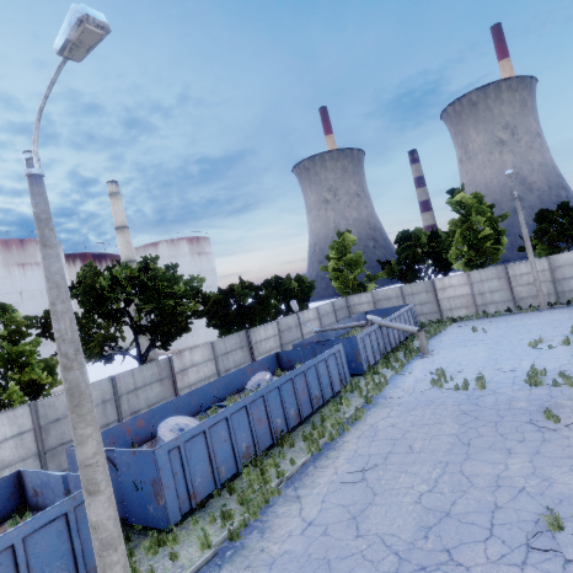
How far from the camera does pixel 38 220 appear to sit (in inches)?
274

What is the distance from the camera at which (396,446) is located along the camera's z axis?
1263 centimetres

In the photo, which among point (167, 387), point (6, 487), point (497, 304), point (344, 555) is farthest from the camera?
point (497, 304)

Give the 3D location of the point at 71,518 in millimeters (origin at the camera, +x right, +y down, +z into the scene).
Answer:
(-4609, 5019, 9222)

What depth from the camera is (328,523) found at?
969cm

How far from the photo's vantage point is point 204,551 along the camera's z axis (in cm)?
997

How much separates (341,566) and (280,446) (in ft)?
22.2

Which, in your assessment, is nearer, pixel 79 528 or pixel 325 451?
pixel 79 528

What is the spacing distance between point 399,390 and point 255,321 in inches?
496

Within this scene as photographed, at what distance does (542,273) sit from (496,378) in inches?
650

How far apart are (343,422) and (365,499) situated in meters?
4.62

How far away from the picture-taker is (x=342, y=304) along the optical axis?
36.9 meters

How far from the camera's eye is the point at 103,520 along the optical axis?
22.5 feet

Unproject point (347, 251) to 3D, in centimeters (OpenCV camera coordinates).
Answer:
(625, -355, 3903)

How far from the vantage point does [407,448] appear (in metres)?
12.4

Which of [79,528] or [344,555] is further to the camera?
[79,528]

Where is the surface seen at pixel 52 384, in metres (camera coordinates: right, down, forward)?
(-11.44, 4.78, 20.66)

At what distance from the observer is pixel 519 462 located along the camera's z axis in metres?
9.95

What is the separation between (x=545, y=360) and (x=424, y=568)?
13202 mm

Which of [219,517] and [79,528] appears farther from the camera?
[219,517]

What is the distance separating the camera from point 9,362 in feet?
62.8

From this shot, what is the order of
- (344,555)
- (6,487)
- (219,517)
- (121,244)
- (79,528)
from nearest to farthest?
(344,555)
(79,528)
(219,517)
(6,487)
(121,244)

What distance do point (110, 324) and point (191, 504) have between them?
657 inches
